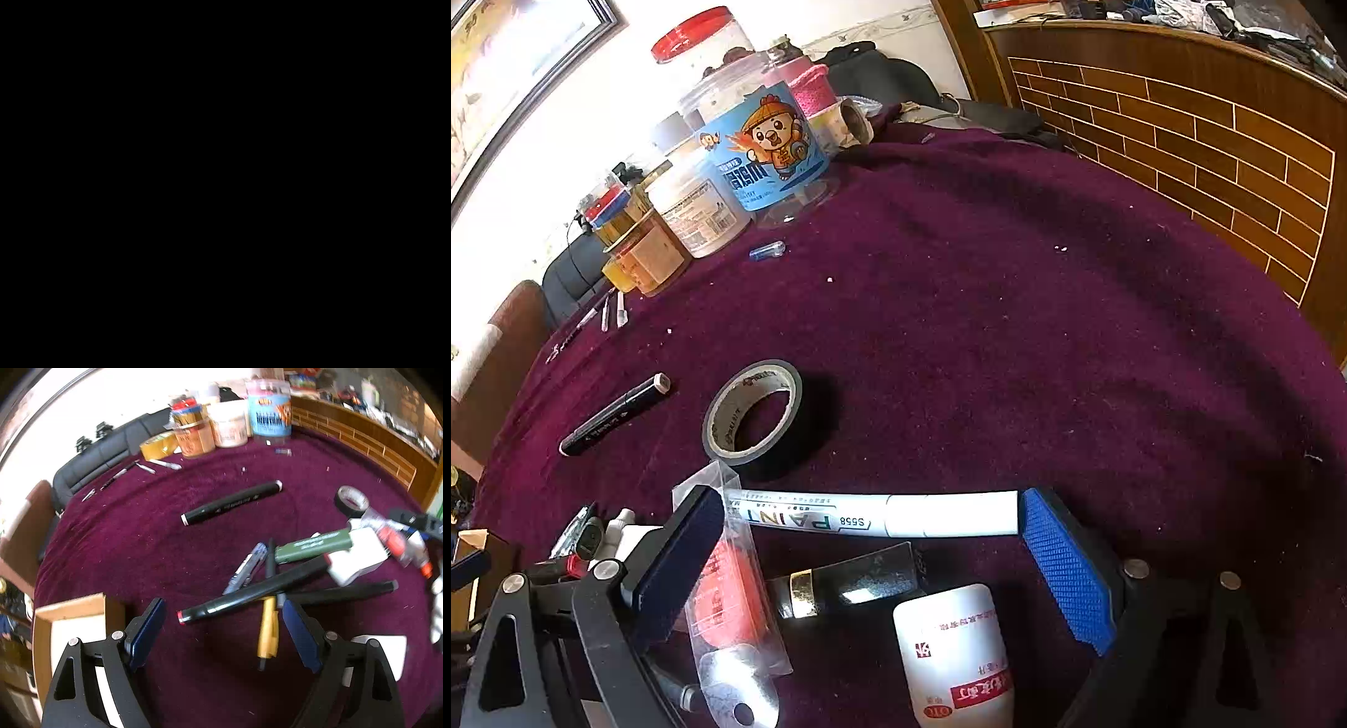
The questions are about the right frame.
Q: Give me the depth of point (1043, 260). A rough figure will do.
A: 7 in
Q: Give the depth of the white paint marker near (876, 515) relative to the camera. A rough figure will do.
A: 5 in
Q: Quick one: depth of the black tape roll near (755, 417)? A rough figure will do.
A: 7 in
